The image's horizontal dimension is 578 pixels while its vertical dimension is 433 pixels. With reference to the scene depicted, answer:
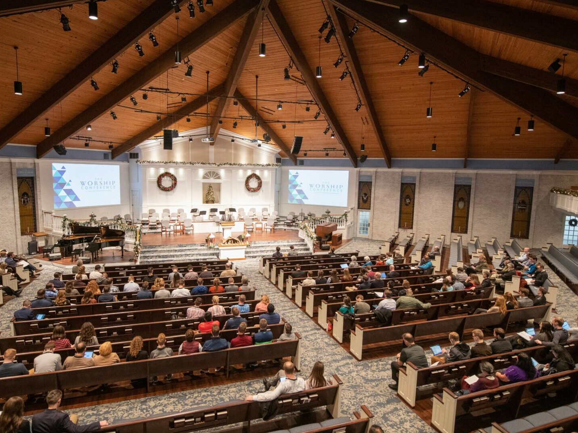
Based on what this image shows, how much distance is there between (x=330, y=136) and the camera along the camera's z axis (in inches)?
742

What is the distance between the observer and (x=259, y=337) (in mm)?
6312

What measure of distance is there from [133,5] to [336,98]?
28.2ft

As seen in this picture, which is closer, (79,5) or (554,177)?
(79,5)

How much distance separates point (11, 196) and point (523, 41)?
56.9 ft

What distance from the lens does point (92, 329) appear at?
19.0ft

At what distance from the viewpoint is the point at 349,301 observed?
768 cm

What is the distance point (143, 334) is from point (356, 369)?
3995mm

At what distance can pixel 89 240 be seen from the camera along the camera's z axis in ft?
46.7

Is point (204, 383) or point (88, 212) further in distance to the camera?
point (88, 212)

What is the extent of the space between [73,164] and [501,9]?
16802 millimetres

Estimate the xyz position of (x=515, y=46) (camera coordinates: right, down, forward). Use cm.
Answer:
(532, -402, 893)

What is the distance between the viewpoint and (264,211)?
71.8 feet

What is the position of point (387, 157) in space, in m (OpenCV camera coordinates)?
(4.95, -2.96, 18.88)

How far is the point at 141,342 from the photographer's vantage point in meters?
5.60

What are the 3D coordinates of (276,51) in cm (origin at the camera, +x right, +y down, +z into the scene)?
(-46, -589, 1323)

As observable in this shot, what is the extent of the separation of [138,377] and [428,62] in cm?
1105

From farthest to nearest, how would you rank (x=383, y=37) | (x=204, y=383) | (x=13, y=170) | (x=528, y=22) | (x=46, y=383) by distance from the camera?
(x=13, y=170)
(x=383, y=37)
(x=528, y=22)
(x=204, y=383)
(x=46, y=383)

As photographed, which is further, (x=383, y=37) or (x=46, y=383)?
(x=383, y=37)

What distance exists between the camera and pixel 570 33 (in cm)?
697

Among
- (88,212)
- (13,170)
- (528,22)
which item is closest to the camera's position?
(528,22)

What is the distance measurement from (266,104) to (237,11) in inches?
283

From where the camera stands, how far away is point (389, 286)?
9.03m
